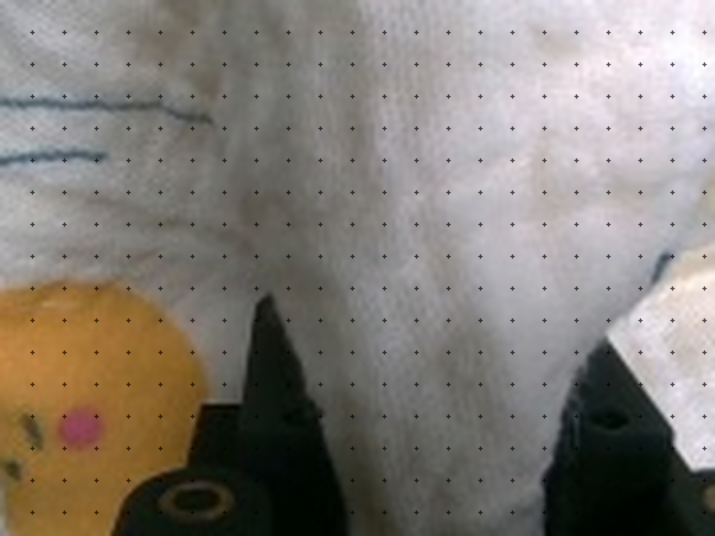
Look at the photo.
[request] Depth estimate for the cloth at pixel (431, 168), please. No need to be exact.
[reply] ~7 centimeters.
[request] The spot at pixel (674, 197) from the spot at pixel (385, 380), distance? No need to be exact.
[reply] ~3 centimeters.
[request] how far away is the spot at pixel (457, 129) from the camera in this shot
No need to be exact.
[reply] ~7 centimeters.
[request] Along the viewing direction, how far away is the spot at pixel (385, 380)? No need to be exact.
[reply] ~7 centimeters.
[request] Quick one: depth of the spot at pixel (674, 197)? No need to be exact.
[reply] ~8 centimeters.
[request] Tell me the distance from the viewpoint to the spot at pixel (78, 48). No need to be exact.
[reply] ~8 centimeters.
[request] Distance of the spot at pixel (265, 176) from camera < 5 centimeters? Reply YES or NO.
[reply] NO.
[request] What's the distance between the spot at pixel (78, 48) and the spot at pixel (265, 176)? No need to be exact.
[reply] ~2 centimeters.
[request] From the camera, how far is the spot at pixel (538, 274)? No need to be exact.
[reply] ~7 centimeters.
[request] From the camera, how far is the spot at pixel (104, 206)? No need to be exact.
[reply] ~9 centimeters.
